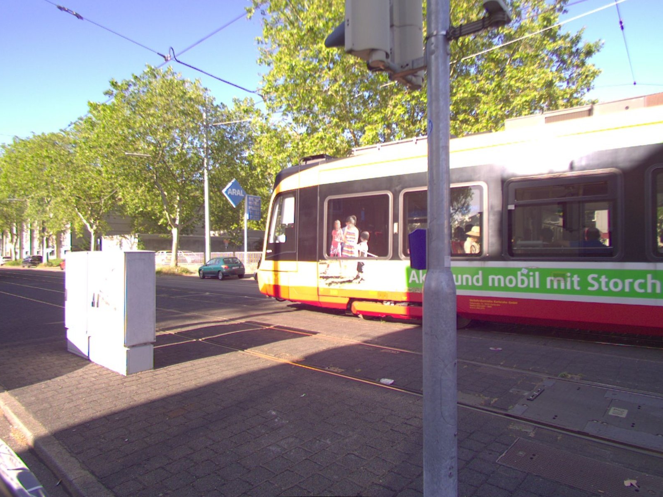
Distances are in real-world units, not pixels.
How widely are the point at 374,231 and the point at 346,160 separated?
1.55m

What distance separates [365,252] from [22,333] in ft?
21.0

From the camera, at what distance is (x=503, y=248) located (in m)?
7.09

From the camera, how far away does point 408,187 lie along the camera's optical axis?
7462mm

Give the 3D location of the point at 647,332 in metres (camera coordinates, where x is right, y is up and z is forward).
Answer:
(4.26, -1.11, 5.62)

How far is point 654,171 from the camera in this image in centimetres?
554

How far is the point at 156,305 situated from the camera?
4.92m

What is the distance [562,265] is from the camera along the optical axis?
6.05 m

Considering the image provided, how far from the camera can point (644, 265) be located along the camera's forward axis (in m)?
5.50

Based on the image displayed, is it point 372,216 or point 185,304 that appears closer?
point 372,216

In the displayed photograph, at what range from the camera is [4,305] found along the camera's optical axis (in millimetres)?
11932

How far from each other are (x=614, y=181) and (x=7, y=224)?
241 ft

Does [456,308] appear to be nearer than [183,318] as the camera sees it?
Yes

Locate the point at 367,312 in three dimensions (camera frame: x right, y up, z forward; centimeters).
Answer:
(74, -126, 842)

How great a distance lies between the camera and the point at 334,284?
27.4 feet

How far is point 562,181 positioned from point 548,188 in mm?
194

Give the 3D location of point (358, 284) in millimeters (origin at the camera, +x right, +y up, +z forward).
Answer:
(528, -686, 8086)

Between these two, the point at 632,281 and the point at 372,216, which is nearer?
the point at 632,281

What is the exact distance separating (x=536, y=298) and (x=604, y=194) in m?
1.68

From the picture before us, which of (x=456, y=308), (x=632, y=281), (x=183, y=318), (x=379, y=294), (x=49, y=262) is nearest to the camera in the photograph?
(x=632, y=281)

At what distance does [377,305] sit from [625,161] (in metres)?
4.69

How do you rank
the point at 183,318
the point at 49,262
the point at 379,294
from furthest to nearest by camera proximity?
the point at 49,262 → the point at 183,318 → the point at 379,294

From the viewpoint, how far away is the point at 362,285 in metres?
7.90
